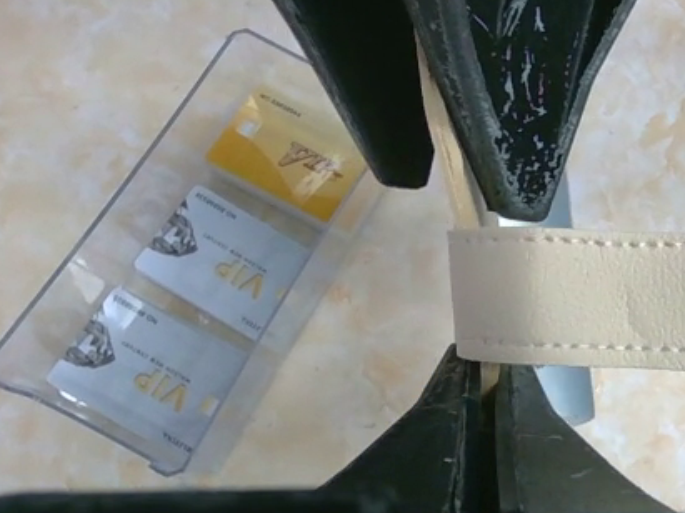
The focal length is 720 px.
[request] Looking at this photo, what's the depth of the surface at column 635, row 49? In millimetres, please.
[reply] The surface at column 635, row 49 lies at roughly 432 millimeters from the camera.
[request] Let me know the depth of the surface at column 22, row 227. In millimetres, please.
[reply] From the viewpoint of this photo, the surface at column 22, row 227 is 415 millimeters away.
[request] If I'm looking through this camera, how far away is the surface at column 164, row 287? In millimetres, please.
[reply] The scene depth at the surface at column 164, row 287 is 389 millimeters.
